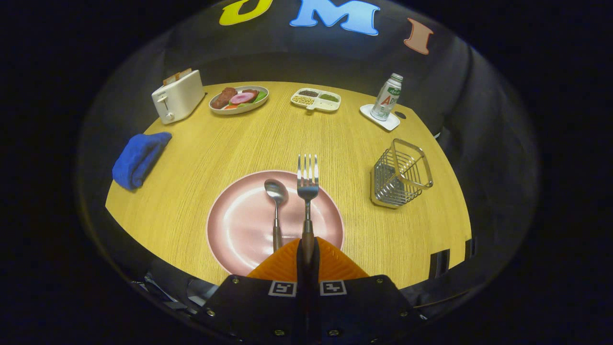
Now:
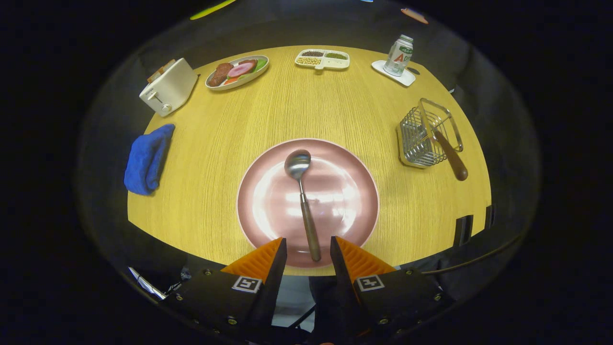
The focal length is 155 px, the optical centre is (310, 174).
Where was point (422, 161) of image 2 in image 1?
[393, 200]
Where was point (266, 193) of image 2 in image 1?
[237, 214]
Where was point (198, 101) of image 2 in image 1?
[198, 120]
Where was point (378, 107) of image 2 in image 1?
[357, 150]
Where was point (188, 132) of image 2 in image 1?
[182, 145]
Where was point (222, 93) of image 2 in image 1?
[220, 117]
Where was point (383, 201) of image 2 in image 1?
[350, 238]
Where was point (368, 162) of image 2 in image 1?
[339, 200]
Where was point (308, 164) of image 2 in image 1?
[282, 194]
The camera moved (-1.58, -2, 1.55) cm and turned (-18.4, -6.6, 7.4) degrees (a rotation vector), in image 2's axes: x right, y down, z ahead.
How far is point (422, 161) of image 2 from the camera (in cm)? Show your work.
Match in image 1: (393, 200)
Lens distortion: too large to triangulate
Depth ~ 21.2 cm
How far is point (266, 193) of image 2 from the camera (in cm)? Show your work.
Match in image 1: (237, 214)
Lens distortion: too large to triangulate
Depth ~ 21.8 cm
